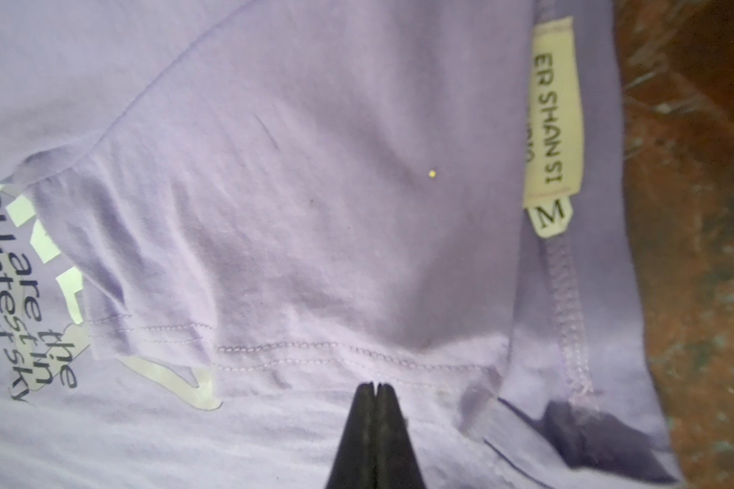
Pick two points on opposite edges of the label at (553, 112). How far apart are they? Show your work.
Real size ≈ 1.3 cm
Edge pixels: (529, 112), (582, 114)
Apparent size = √((582 − 529)² + (114 − 112)²) = 53 px
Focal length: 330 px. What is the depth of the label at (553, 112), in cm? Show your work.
Depth = focal length × real size / apparent size = 330 × 1.3 / 53 = 8.1 cm
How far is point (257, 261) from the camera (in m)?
0.11
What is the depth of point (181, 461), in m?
0.17
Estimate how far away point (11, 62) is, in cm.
10.9
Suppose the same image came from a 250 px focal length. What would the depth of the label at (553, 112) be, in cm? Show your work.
Depth = focal length × real size / apparent size = 250 × 1.3 / 53 = 6.1 cm
